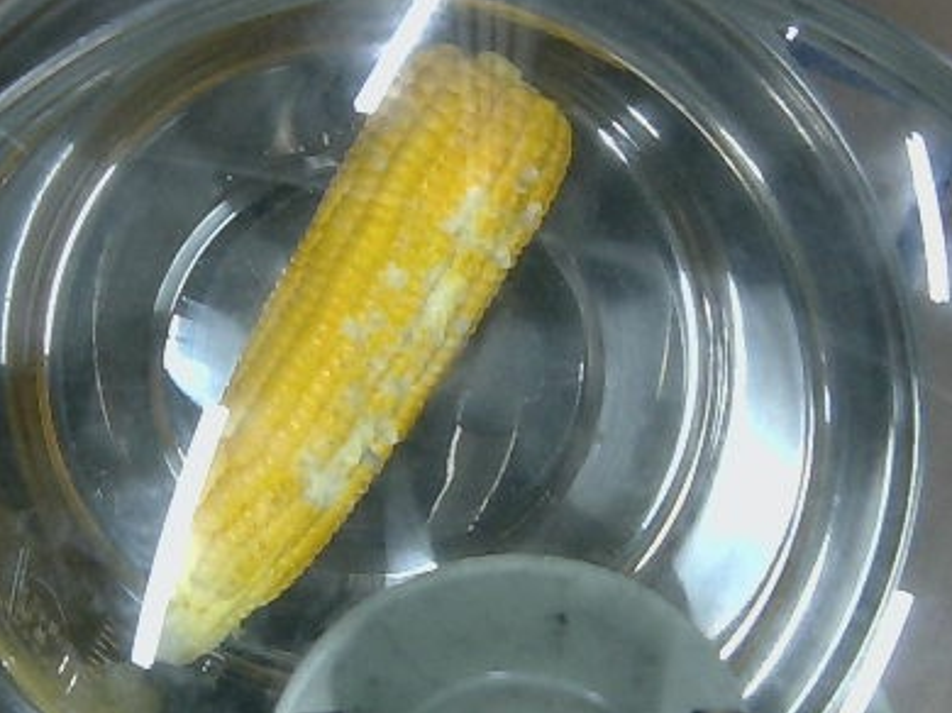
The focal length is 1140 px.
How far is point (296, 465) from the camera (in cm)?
28.4
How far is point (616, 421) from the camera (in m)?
0.294
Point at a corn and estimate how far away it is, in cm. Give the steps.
Pixel: (445, 184)
Edges: (161, 637), (517, 71)
Span in the image = √((517 − 161)² + (637 − 71)²) = 669 px
True span ≈ 15.3 cm
Distance = focal length × true span ÷ span in the image = 1140 × 15.3 ÷ 669 = 26.1 cm
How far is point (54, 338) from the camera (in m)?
0.252
